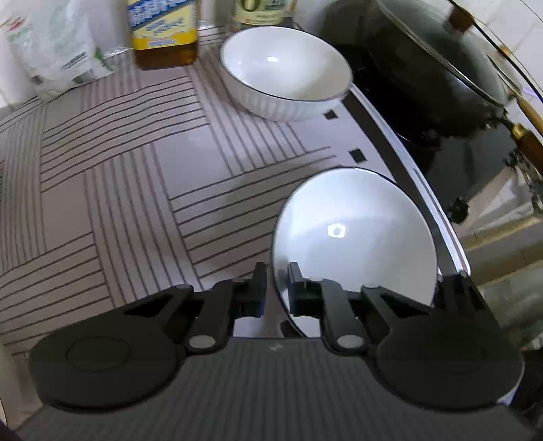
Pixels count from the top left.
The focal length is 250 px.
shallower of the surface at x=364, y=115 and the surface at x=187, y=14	surface at x=187, y=14
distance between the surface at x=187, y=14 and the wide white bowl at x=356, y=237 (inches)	10.1
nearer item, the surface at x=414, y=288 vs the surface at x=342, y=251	surface at x=414, y=288
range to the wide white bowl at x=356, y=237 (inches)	6.8
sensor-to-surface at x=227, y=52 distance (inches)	7.5
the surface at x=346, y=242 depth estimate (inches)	6.9
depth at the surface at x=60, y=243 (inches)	6.2
